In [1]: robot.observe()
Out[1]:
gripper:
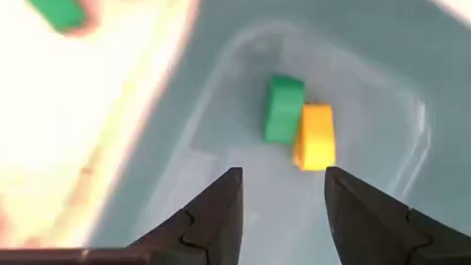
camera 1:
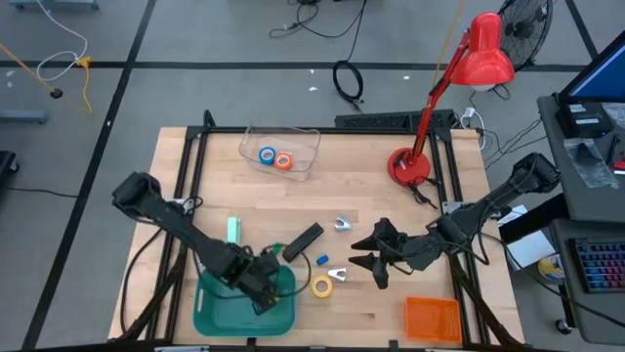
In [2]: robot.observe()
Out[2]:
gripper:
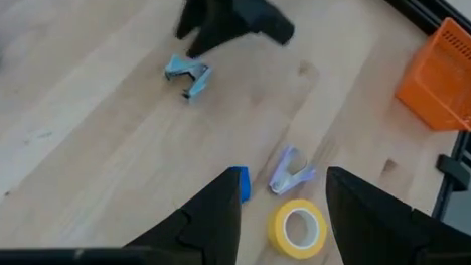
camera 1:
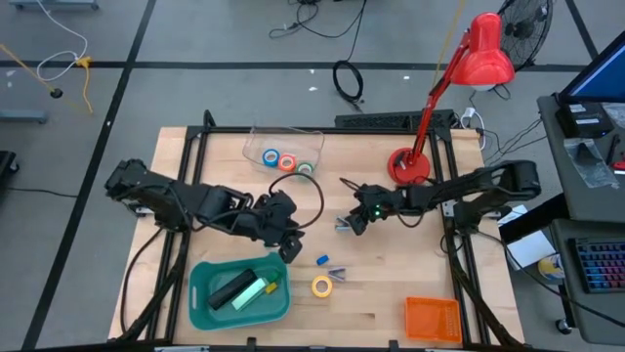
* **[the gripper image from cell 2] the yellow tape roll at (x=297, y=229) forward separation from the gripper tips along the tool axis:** 213 millimetres
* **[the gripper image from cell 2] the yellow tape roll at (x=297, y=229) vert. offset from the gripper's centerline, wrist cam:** 188 millimetres down
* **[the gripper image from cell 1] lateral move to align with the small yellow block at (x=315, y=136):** 24 millimetres right
